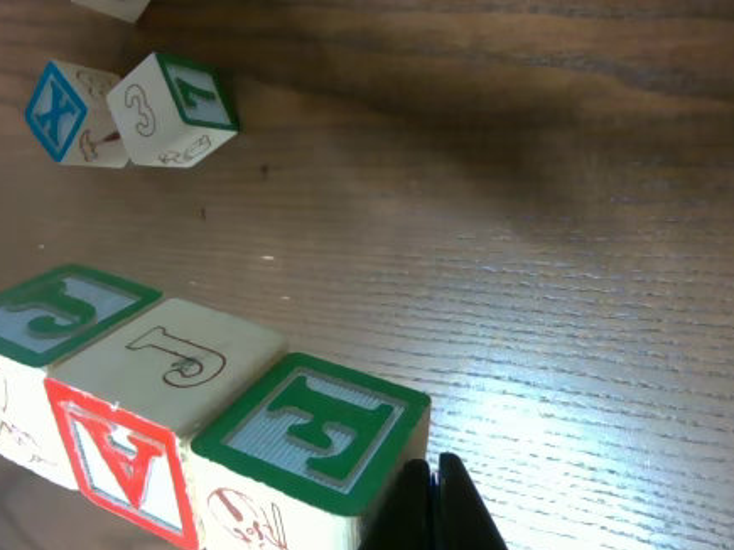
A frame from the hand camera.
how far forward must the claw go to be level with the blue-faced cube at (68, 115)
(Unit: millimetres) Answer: 151 millimetres
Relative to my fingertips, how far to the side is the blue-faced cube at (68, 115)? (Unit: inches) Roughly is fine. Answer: 5 inches to the left
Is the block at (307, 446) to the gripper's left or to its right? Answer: left
